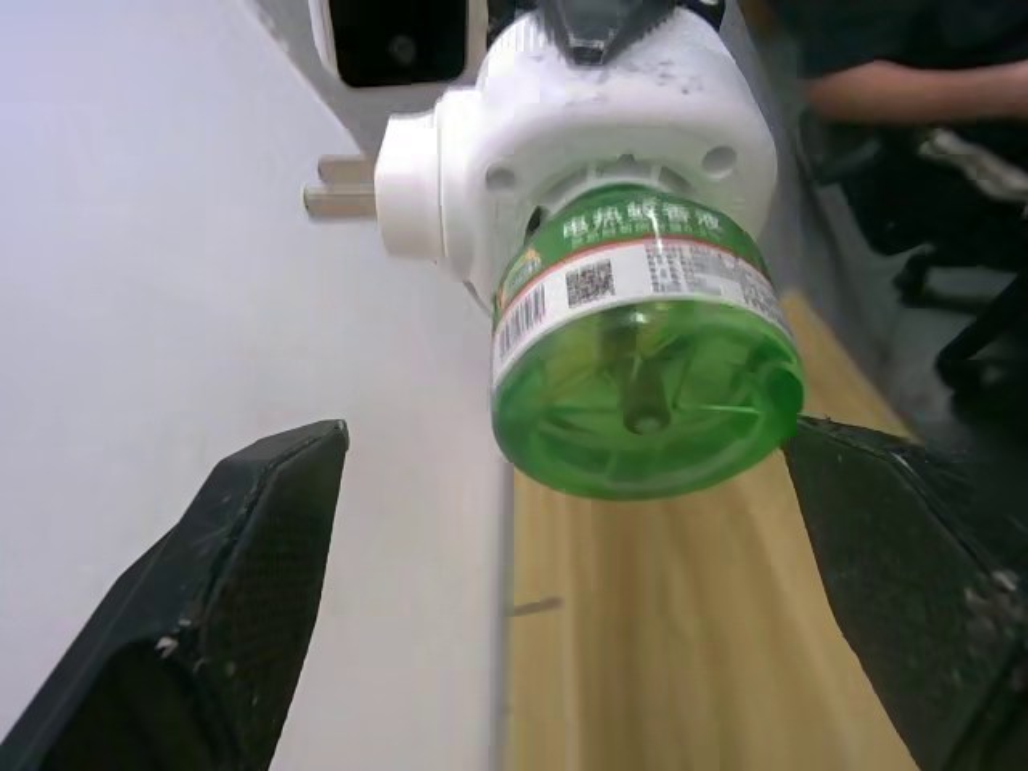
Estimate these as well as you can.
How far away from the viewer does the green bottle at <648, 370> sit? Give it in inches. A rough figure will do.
3
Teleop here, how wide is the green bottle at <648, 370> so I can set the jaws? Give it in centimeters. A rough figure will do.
4
